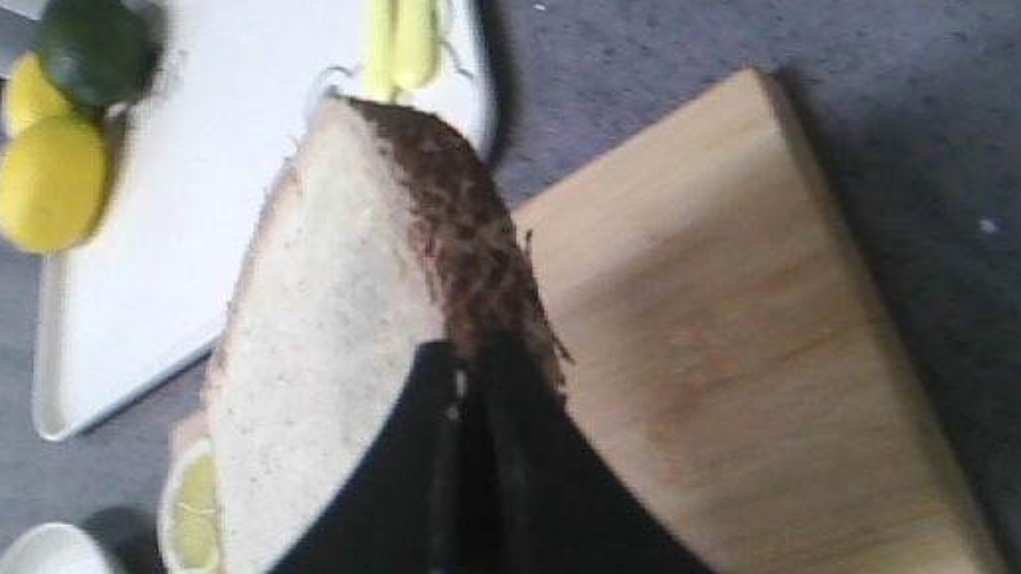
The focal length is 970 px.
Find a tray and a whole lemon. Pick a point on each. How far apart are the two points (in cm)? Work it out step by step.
Tray: at (256, 8), depth ≈ 55.6 cm
Whole lemon: at (48, 179), depth ≈ 57.9 cm
Difference across the image ≈ 16.0 cm
Depth difference = 57.9 - 55.6 = 2.3 cm
Straight-line distance = sqrt(difference across the image^2 + depth difference^2) = sqrt(16.0^2 + 2.3^2) = 16.2 cm
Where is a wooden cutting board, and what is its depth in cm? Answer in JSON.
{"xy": [742, 384], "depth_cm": 26.3}
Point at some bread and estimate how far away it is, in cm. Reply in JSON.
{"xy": [382, 252], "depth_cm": 14.7}
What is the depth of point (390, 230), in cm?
14.4
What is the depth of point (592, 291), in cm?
30.9
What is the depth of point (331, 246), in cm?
16.6
